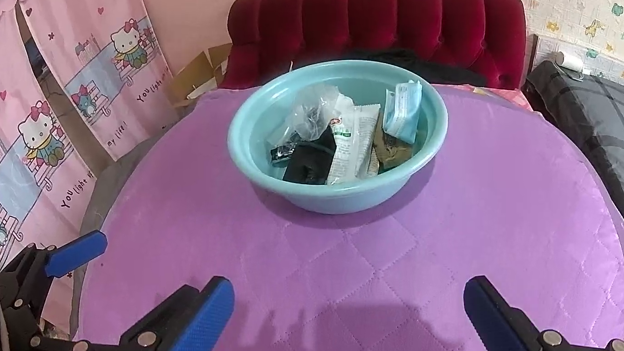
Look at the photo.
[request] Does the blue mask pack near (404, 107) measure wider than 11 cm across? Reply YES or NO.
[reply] NO.
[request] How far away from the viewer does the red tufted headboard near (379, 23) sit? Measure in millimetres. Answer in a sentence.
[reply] In this image, the depth of the red tufted headboard near (379, 23) is roughly 909 mm.
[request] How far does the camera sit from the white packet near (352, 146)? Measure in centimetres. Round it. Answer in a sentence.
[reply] From the lens, the white packet near (352, 146) is about 34 cm away.
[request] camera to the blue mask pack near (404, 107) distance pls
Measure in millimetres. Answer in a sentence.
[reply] The camera is separated from the blue mask pack near (404, 107) by 327 mm.
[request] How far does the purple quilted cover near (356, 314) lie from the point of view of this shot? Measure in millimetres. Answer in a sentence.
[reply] From the viewpoint of this photo, the purple quilted cover near (356, 314) is 268 mm away.
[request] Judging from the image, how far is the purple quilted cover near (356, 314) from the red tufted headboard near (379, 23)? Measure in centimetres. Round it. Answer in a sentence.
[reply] A straight line from the purple quilted cover near (356, 314) to the red tufted headboard near (379, 23) would be 101 cm long.
